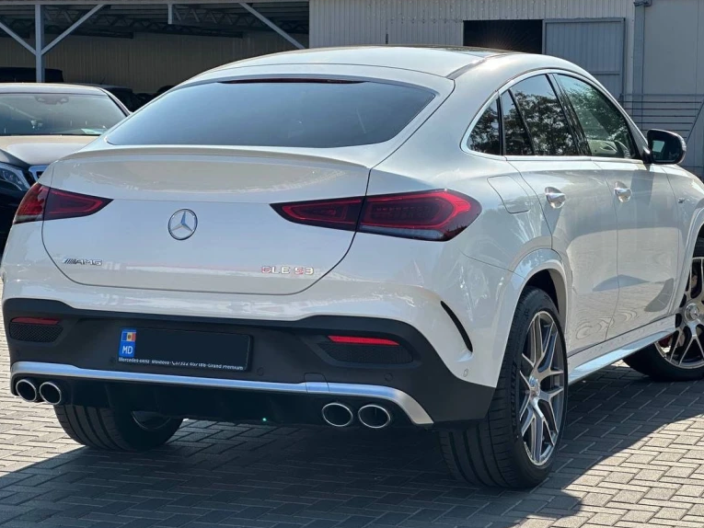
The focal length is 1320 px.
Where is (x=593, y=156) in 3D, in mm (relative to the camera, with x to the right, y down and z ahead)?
(1087, -483, 5919)

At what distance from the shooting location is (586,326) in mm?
5633

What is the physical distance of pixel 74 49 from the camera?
42594 mm

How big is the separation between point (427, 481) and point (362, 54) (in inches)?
69.4

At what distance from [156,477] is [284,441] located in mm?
754

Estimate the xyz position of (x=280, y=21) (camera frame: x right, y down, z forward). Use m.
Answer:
(-1.89, -6.38, 34.61)

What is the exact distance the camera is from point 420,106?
192 inches

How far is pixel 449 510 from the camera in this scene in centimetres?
478

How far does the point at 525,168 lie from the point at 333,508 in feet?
4.95

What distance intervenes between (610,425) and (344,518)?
190 centimetres

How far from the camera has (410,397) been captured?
4.34 m

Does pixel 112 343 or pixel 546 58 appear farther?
pixel 546 58

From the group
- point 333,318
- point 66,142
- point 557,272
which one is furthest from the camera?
point 66,142

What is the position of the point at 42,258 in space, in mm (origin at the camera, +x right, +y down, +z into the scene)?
(-1102, -21, 4713)

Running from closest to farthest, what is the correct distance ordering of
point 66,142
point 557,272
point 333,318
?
1. point 333,318
2. point 557,272
3. point 66,142

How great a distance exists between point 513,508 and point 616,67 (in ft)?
74.9

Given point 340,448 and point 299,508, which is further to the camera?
point 340,448

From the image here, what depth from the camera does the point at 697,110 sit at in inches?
1043

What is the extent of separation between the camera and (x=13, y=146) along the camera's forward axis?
13.0 meters

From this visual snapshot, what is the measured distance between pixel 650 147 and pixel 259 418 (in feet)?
10.0

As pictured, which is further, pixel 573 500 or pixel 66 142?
pixel 66 142

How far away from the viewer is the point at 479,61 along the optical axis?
5381 millimetres

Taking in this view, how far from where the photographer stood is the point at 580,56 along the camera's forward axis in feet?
87.4
